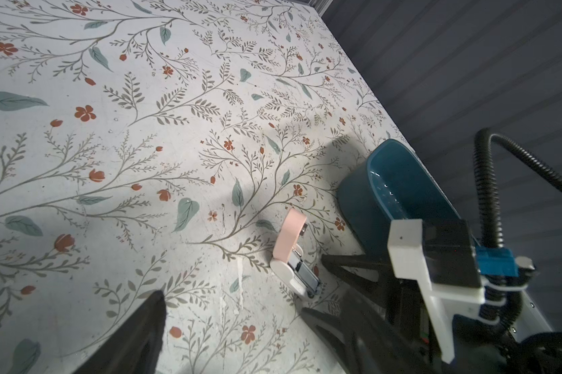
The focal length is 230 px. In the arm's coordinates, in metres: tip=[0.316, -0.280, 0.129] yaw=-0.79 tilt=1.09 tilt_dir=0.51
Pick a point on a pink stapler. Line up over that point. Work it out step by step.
Pink stapler: at (292, 271)
Spot straight below the gripper: (185, 314)
Offset right in the picture ≈ 0.091 m
Offset up in the picture ≈ 0.034 m
Picture right, in the arm's axes = (cos(yaw), sin(yaw)) = (cos(-0.79), sin(-0.79)) = (0.704, -0.710)
Picture up, in the arm's axes = (-sin(yaw), cos(yaw)) = (0.710, 0.704)
Move = offset right · picture right + offset up · picture up = 0.091 · (0.704, -0.710) + 0.034 · (0.710, 0.704) = (0.088, -0.041) m
Goal = tip + move = (0.316, -0.280) + (0.088, -0.041) = (0.404, -0.321) m
Distance to move = √(0.088² + (-0.041)²) = 0.097 m
Already lined up (within 0.02 m)? 0.097 ≥ 0.02, so no
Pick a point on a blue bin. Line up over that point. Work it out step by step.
Blue bin: at (390, 190)
Spot straight below the gripper: (185, 314)
Offset right in the picture ≈ 0.332 m
Offset up in the picture ≈ 0.178 m
Picture right, in the arm's axes = (cos(yaw), sin(yaw)) = (cos(-0.79), sin(-0.79)) = (0.704, -0.710)
Picture up, in the arm's axes = (-sin(yaw), cos(yaw)) = (0.710, 0.704)
Move = offset right · picture right + offset up · picture up = 0.332 · (0.704, -0.710) + 0.178 · (0.710, 0.704) = (0.360, -0.110) m
Goal = tip + move = (0.316, -0.280) + (0.360, -0.110) = (0.676, -0.390) m
Distance to move = √(0.360² + (-0.110)²) = 0.376 m
Already lined up (within 0.02 m)? 0.376 ≥ 0.02, so no
